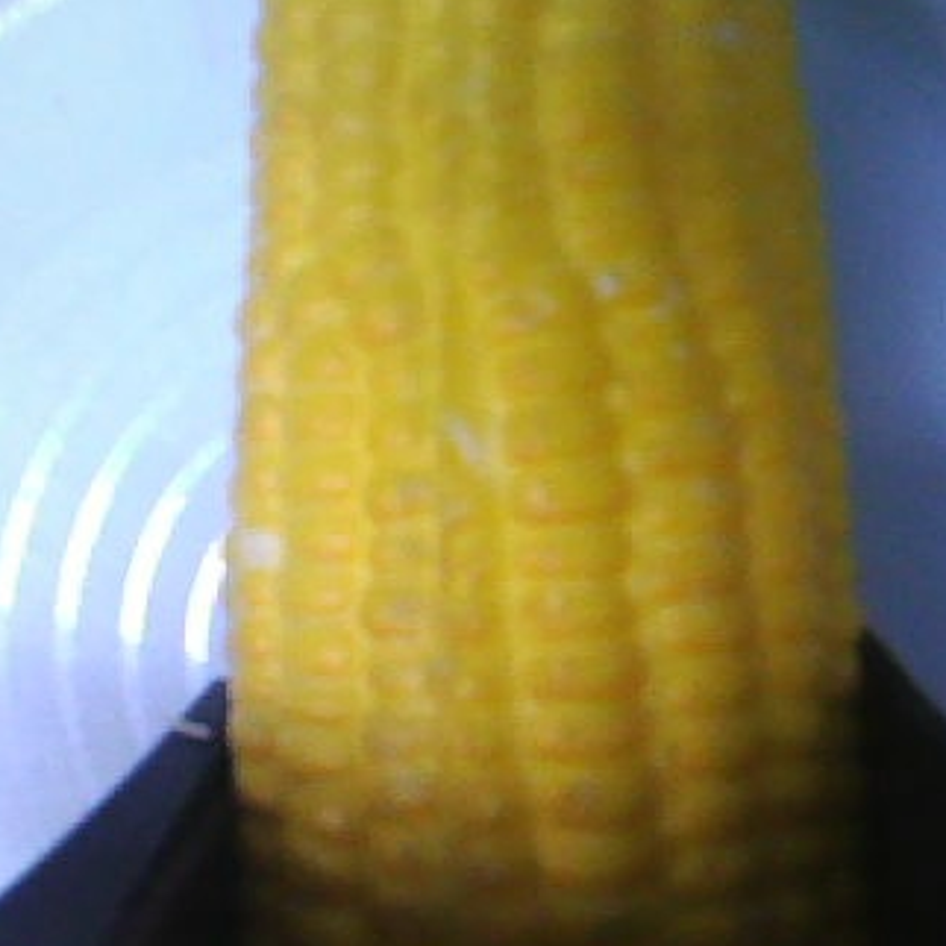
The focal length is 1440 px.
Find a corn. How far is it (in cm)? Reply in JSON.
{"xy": [547, 609], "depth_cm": 8.8}
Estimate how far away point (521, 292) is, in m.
0.09
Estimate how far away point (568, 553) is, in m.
0.09
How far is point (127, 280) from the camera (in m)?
0.15
